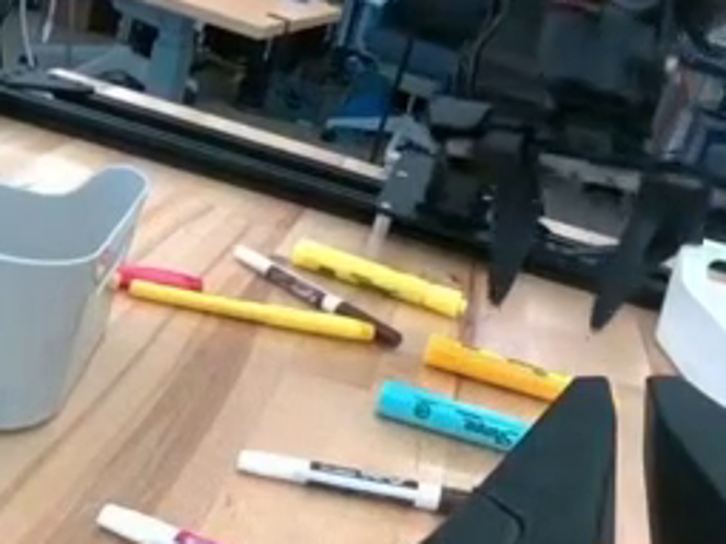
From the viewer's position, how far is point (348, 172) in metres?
0.837

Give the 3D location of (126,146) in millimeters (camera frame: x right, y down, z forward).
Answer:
(-182, -100, 786)

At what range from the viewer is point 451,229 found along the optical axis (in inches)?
29.88

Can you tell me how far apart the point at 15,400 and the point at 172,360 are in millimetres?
98

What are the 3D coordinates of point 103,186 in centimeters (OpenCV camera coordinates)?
(-12.8, -4.4, 50.7)

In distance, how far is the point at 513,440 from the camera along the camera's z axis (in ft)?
1.598

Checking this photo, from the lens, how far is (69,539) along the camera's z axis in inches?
14.39

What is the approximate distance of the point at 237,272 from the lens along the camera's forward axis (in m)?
0.623

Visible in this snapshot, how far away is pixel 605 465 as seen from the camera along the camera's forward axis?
80 millimetres

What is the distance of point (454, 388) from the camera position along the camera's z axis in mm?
543

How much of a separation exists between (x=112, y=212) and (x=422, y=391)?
182mm

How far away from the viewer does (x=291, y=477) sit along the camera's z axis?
42.8cm

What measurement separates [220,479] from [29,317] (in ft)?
0.333

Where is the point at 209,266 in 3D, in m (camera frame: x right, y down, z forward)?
(-0.094, -0.004, 0.621)

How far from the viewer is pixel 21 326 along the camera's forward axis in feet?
1.315

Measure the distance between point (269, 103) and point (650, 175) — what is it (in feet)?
8.947

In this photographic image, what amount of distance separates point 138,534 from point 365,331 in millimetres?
226

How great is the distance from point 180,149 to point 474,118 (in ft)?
1.179
